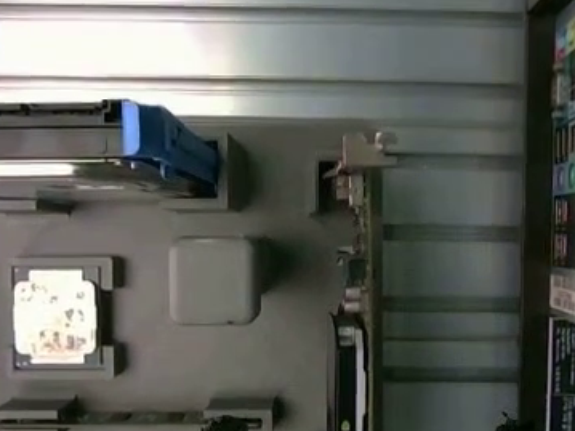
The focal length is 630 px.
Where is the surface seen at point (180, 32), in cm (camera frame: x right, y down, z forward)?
(-5.9, -10.1, 35.9)

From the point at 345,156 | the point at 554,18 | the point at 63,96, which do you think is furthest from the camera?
the point at 63,96

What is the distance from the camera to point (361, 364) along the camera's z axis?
26.7 centimetres

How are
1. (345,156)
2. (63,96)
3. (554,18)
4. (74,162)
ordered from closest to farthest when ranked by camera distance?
(74,162)
(345,156)
(554,18)
(63,96)

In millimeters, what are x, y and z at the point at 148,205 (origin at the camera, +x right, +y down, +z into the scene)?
(-76, -5, 353)

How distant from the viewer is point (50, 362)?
34.2cm

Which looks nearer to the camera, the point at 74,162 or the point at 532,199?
the point at 74,162

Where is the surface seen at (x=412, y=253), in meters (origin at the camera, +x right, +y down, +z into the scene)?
(0.070, 0.022, 0.348)

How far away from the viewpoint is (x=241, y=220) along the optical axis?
350 mm

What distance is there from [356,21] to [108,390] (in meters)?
0.245

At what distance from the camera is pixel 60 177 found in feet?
0.688

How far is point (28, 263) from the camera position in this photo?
1.127ft

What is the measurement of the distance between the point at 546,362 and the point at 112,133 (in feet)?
0.823

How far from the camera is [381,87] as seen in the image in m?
0.351

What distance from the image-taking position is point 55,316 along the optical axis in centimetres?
33.8

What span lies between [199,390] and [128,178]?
0.549 ft

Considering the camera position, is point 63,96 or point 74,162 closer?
point 74,162

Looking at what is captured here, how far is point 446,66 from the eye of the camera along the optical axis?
0.348 metres

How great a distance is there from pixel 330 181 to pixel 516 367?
0.487 feet

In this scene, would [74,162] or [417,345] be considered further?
[417,345]

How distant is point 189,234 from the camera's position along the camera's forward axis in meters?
0.351

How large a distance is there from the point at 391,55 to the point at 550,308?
0.533 ft

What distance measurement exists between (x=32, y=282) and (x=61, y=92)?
0.351 feet
